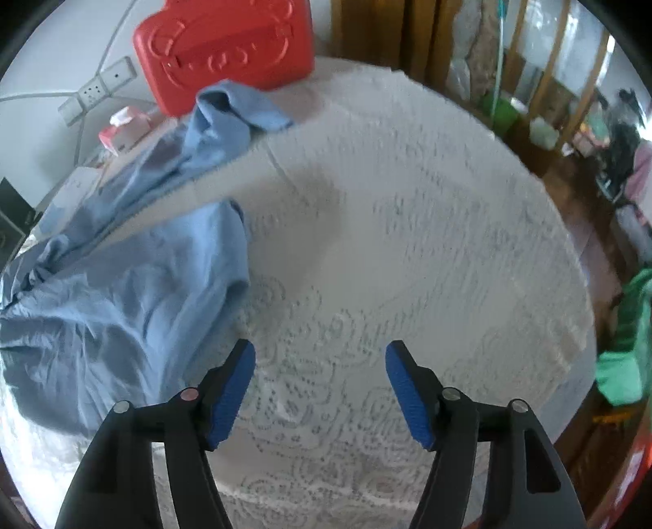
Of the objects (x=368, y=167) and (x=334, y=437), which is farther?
(x=368, y=167)

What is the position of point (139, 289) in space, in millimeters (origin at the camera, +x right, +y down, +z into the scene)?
(-195, 14, 215)

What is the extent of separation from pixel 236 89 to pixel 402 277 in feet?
1.03

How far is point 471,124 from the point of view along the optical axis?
0.32 meters

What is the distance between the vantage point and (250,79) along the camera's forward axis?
1.059ft

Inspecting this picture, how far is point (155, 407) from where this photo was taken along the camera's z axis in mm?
64

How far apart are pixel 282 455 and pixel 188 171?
337mm

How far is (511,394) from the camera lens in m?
0.16

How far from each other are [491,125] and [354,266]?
1005 mm

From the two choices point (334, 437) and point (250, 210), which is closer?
point (334, 437)

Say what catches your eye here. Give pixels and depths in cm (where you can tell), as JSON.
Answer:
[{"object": "sleeve", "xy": [228, 110], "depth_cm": 26.6}, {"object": "pink tissue pack", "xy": [122, 130]}, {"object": "red plastic box", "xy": [228, 49]}, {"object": "garment", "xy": [122, 301], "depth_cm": 20.6}, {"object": "bare lace cloth", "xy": [408, 244]}]

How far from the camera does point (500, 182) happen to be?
0.26m

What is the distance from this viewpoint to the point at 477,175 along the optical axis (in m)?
0.26

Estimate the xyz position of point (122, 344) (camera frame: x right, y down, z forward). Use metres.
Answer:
(-0.208, 0.070, 0.192)

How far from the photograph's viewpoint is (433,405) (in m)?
0.07

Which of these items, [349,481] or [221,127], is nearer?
[349,481]

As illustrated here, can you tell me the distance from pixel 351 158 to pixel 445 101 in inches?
11.15

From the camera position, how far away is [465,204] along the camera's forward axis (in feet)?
0.80
